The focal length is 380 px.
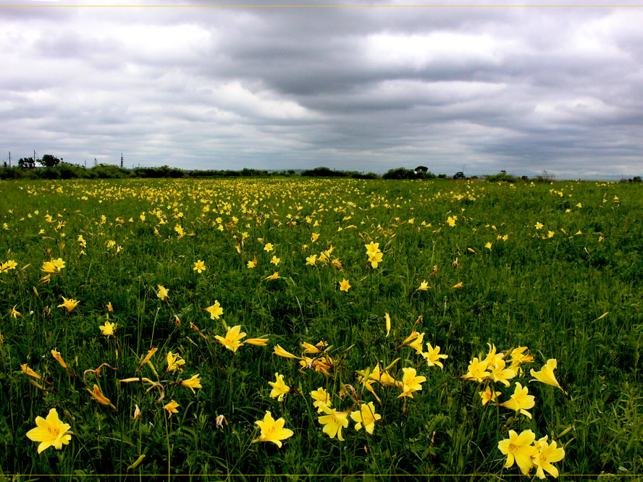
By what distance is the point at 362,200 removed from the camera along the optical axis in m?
10.9

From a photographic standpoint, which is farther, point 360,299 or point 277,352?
point 360,299

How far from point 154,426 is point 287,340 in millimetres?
1010

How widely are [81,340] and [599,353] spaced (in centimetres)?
350

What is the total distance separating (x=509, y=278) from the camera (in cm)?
378

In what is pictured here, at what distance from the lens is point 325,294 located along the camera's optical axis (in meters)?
3.34

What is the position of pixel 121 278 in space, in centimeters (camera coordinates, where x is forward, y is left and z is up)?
(357, 187, -35)

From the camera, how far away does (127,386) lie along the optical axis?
2.12 m

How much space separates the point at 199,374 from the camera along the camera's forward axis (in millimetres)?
2063

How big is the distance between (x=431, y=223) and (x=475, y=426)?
5.53 metres

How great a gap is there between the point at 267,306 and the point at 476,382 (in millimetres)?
1698

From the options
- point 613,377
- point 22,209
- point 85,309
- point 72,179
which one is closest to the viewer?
point 613,377

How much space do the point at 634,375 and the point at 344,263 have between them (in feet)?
8.73

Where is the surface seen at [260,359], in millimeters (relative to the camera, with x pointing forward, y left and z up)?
(2332, 375, -727)

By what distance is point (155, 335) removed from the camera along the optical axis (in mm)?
2749

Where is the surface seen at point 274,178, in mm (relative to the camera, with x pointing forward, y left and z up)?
(29356, 3603, 4842)

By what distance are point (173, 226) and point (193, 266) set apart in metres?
2.64

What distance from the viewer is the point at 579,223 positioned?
6.28m

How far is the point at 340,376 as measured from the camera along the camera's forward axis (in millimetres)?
1842

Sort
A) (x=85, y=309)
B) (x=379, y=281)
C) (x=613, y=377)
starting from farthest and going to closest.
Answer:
(x=379, y=281) → (x=85, y=309) → (x=613, y=377)

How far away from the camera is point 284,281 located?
3.62 meters

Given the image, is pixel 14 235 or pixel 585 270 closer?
pixel 585 270

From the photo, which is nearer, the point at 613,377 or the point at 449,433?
the point at 449,433
